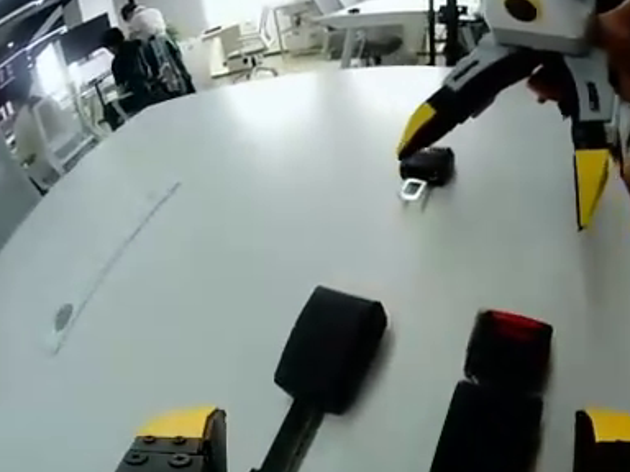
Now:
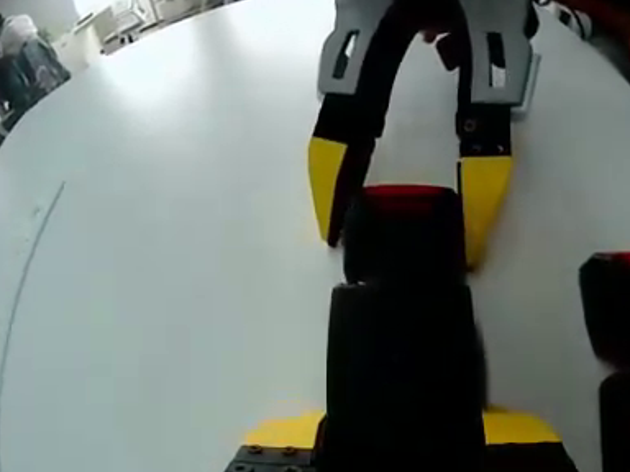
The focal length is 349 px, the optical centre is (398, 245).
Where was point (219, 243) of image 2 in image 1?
[272, 253]
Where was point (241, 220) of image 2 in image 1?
[290, 244]
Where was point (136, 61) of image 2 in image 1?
[252, 101]
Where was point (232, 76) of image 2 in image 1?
[317, 141]
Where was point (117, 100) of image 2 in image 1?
[230, 132]
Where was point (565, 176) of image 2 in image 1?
[511, 260]
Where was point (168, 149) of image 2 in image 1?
[259, 185]
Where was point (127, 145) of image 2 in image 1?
[231, 171]
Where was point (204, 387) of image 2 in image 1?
[233, 327]
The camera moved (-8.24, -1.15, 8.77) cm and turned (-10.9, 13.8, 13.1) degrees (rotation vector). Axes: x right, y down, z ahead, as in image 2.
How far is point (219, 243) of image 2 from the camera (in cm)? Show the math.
Same point in image 1: (272, 253)
Lens distortion: too large to triangulate
Estimated depth: about 17.6 cm
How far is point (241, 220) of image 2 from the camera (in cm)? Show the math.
Same point in image 1: (290, 244)
Lens distortion: too large to triangulate
Estimated depth: about 18.4 cm
